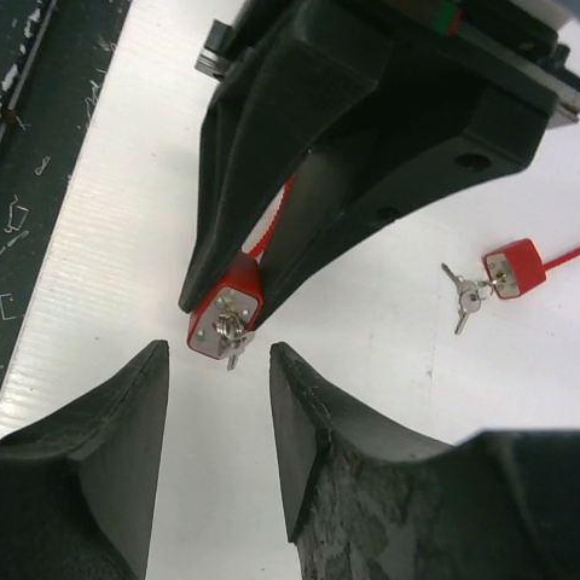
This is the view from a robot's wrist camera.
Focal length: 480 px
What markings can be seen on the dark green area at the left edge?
Pale scratches and scuffs

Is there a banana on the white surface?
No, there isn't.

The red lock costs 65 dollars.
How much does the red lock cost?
The red lock costs 65 dollars.

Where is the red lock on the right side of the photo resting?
It is lying on the white surface.

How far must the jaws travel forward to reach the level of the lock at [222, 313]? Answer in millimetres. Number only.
22

